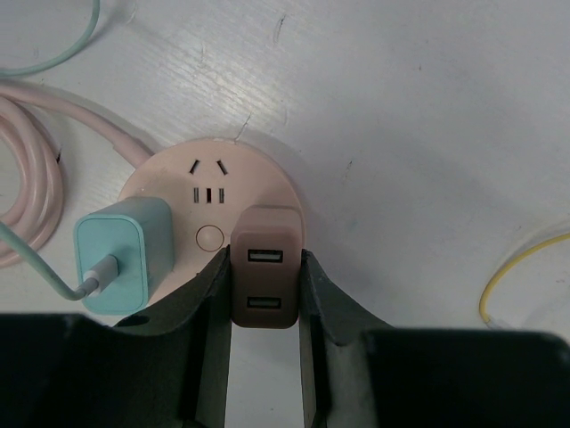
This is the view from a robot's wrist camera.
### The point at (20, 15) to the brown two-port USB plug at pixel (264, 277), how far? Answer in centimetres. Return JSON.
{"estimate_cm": 18.7}

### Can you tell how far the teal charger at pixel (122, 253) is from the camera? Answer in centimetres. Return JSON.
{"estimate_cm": 13.6}

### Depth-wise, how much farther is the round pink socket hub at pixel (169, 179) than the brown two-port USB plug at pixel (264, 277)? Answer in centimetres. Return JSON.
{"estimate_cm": 5.5}

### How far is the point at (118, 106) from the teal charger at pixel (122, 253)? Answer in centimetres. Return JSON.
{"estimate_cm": 9.6}

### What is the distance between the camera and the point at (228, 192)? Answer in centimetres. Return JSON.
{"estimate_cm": 18.6}

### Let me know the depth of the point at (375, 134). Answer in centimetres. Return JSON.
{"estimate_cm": 20.0}

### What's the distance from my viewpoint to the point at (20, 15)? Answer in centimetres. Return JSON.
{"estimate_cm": 17.8}

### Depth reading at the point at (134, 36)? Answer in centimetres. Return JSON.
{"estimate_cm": 18.3}

